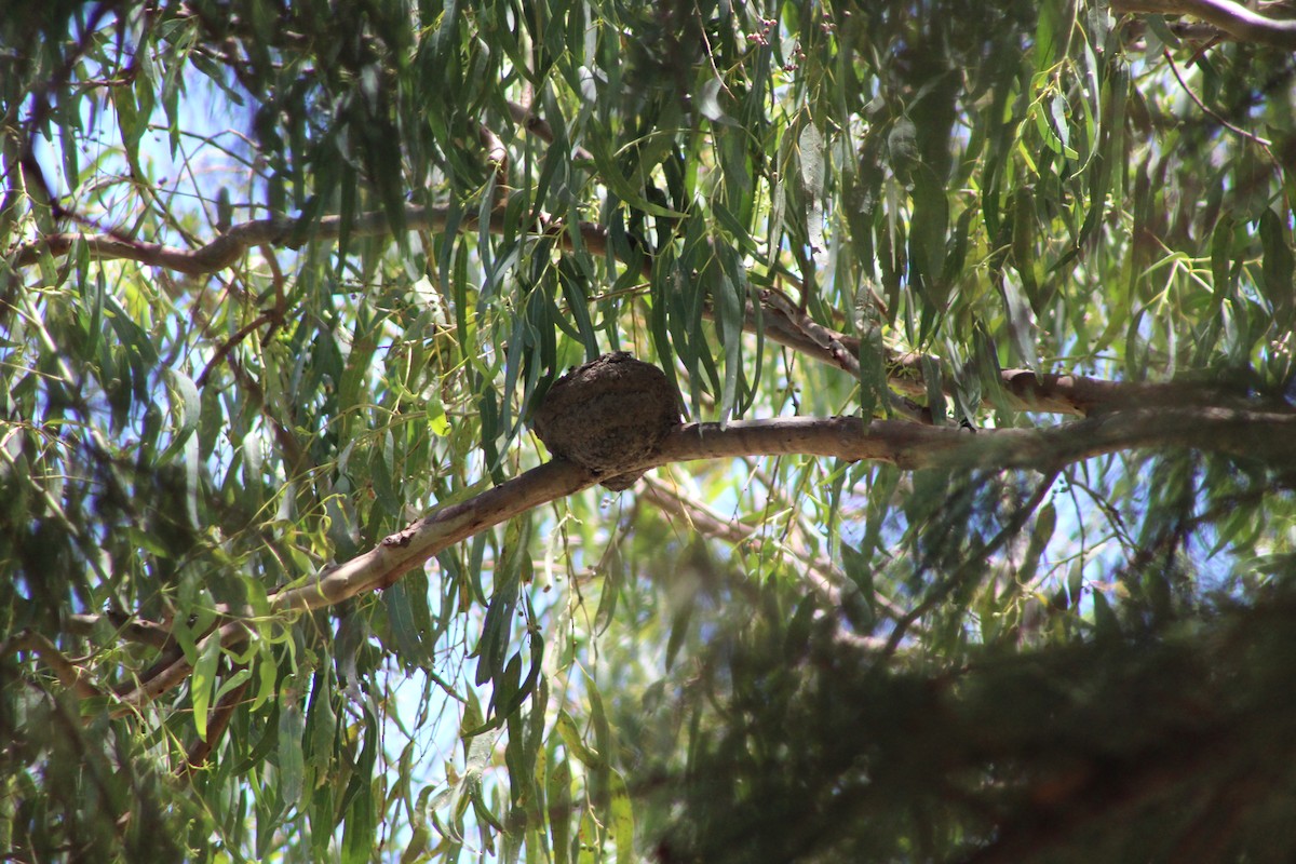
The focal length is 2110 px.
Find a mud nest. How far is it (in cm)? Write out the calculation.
Position in the image: (608, 416)
Endpoints: (543, 441), (674, 390)
Apparent span = √((674 - 543)² + (441 - 390)²) = 141 px
Actual span ≈ 14.5 cm
Distance = focal length × actual span / apparent span = 2110 × 14.5 / 141 = 217.0 cm
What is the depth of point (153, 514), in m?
1.831
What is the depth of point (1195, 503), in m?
1.593
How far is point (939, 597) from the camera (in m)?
1.639
